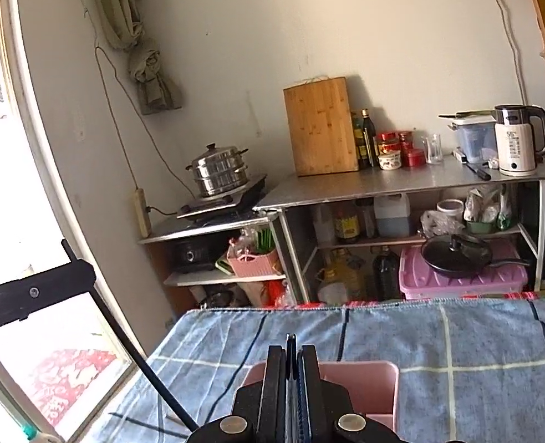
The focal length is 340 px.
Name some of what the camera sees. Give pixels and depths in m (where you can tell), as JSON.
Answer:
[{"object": "blue checked cloth", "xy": [484, 376], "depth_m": 0.356}, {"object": "thin dark chopstick", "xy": [140, 359]}]

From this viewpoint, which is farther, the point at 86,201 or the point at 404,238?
the point at 404,238

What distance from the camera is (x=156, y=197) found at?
1.728 metres

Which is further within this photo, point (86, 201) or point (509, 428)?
point (86, 201)

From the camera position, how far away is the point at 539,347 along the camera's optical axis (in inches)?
13.89

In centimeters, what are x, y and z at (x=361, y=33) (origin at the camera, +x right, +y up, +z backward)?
(38.9, 88.0, -136.6)

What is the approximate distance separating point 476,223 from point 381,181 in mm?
494

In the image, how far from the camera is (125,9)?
1.413 metres

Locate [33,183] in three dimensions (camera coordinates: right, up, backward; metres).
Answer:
(-1.081, 0.212, -1.271)

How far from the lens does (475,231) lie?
1.302 metres

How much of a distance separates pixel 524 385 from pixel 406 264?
111.8cm

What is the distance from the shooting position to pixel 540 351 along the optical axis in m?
0.346

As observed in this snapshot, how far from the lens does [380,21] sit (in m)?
1.309

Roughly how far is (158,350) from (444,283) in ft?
3.474

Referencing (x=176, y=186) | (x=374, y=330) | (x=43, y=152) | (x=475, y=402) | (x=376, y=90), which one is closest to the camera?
(x=475, y=402)

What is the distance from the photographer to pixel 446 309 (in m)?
0.501

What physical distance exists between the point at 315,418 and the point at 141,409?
539mm

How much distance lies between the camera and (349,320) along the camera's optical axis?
566mm
